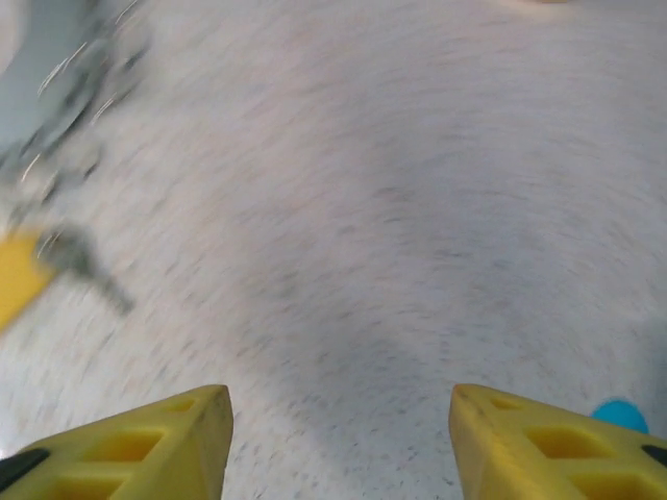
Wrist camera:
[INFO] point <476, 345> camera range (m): 0.234
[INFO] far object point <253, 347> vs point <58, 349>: point <253, 347>
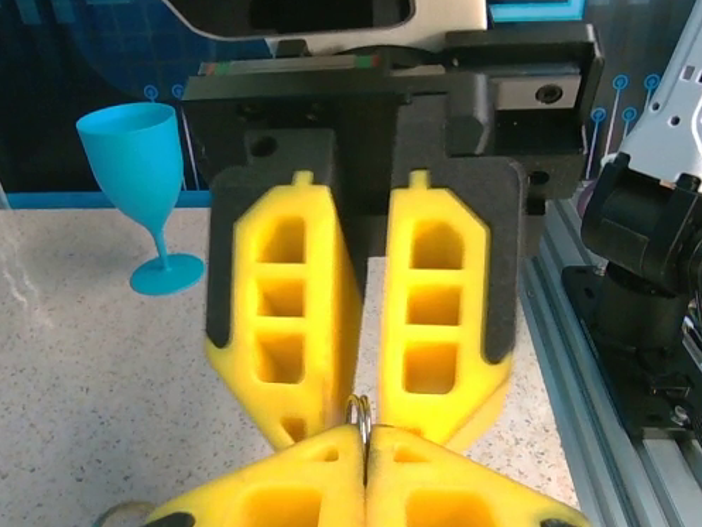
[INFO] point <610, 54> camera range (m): 0.618
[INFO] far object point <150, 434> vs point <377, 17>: point <150, 434>
